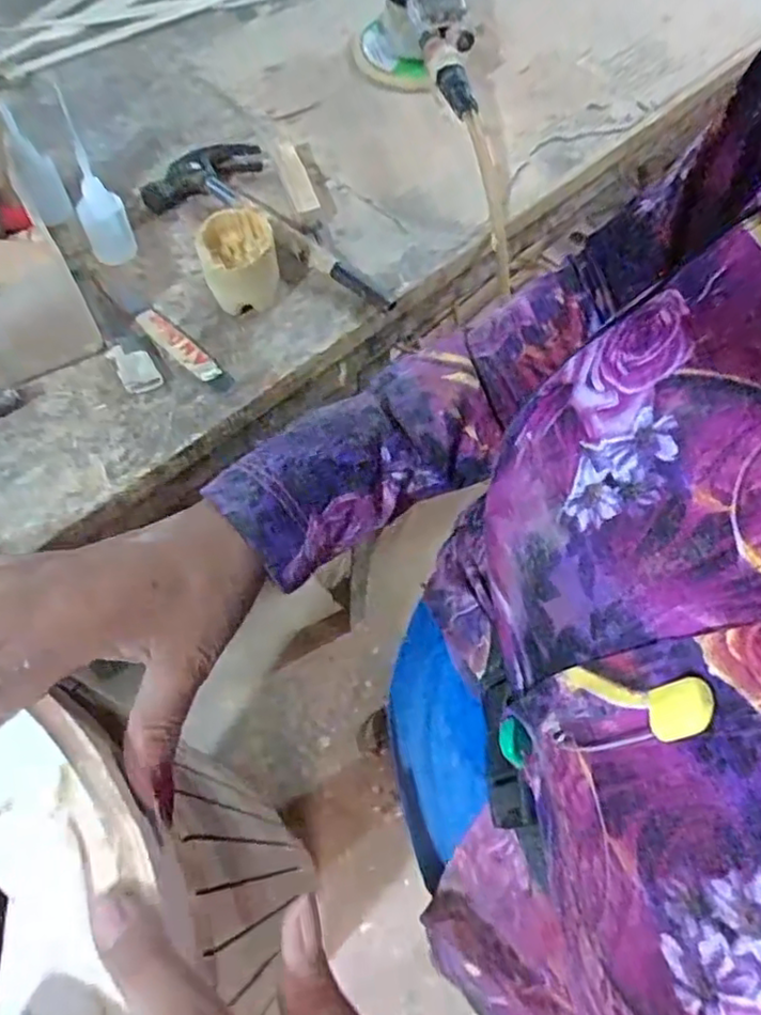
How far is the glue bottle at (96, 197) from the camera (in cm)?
51.3
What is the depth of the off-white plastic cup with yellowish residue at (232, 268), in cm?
51.1
